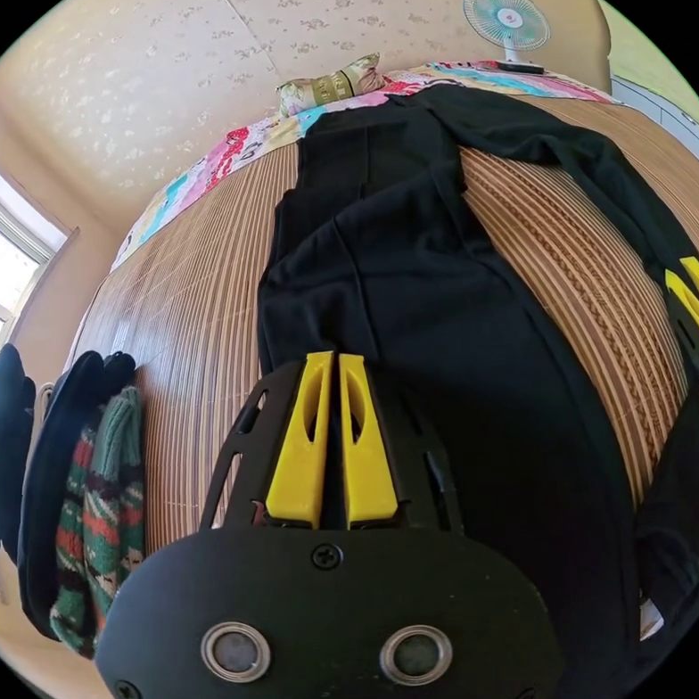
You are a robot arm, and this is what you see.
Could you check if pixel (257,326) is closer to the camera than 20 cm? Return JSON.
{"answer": false}

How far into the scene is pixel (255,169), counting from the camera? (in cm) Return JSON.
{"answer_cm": 65.8}

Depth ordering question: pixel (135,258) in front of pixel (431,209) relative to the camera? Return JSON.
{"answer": false}

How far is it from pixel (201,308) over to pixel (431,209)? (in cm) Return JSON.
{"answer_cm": 38.1}

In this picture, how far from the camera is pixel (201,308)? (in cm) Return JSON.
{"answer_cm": 38.6}

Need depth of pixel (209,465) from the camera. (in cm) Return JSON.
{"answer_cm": 24.2}

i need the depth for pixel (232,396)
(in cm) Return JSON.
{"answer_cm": 27.4}

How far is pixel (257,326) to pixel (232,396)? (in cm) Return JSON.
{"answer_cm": 9.4}

